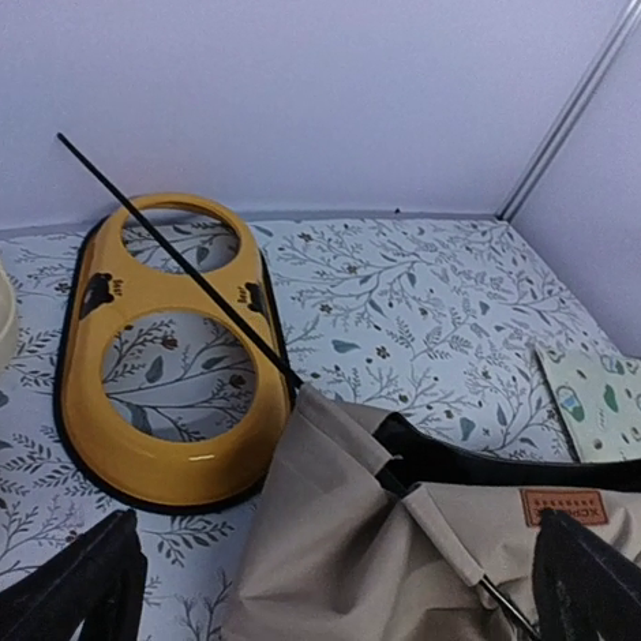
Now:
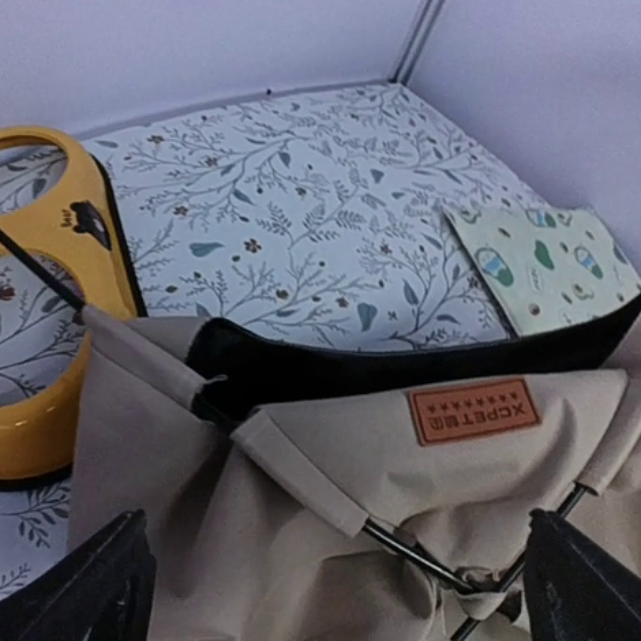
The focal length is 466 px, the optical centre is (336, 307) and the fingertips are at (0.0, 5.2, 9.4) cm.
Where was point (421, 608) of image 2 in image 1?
out of view
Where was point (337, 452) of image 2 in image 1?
[470, 523]
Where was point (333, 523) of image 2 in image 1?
[459, 573]
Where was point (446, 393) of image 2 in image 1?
[546, 493]
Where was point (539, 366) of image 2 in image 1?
[607, 486]
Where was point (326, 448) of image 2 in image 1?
[463, 519]
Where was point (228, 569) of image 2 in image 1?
[379, 595]
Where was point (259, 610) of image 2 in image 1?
[380, 636]
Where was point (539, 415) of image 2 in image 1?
[608, 518]
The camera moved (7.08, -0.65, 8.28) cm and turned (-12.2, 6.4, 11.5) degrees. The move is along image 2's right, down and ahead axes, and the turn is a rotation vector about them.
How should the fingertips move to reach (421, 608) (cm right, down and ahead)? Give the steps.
Same point in image 1: out of view, so can't triangulate
Estimated depth ~ 19.1 cm
Right of the camera ~ 4.1 cm
Down from the camera ~ 14.6 cm
Offset = (right, down, depth) - fingertips = (4.1, 14.6, 19.1) - (0.0, 5.2, 9.4) = (4.1, 9.4, 9.7) cm
Is that point where the fingertips would close? no
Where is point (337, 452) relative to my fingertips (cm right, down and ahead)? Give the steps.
Same point in image 1: (470, 523)
Lens distortion: too large to triangulate
Estimated depth ~ 20.3 cm
Right of the camera ~ 0.0 cm
Down from the camera ~ 6.5 cm
Offset = (right, down, depth) - fingertips = (0.0, 6.5, 20.3) - (0.0, 5.2, 9.4) = (0.0, 1.3, 10.9) cm
Is that point where the fingertips would close? no
